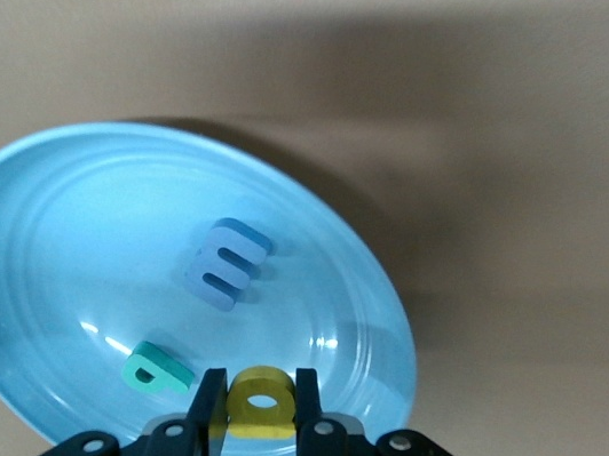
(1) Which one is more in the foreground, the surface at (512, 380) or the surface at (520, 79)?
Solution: surface at (520, 79)
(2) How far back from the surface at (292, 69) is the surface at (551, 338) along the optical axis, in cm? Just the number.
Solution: 3.5
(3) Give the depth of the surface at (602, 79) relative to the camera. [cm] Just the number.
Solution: 13.4
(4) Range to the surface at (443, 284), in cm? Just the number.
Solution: 17.4
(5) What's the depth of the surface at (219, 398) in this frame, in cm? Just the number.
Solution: 14.2
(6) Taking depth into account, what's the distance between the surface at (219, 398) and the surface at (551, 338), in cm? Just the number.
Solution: 13.2
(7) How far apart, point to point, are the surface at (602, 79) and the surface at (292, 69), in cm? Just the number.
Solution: 9.4
